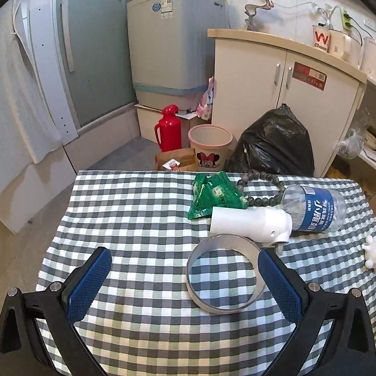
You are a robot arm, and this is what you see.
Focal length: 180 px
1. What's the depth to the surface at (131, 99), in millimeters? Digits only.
1114
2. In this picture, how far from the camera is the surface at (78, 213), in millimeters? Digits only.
226
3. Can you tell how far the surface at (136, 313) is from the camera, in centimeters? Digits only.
14.2
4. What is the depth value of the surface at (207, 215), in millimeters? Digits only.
229
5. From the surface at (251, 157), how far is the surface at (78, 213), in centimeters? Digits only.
69.1
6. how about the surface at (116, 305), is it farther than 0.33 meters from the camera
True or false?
false
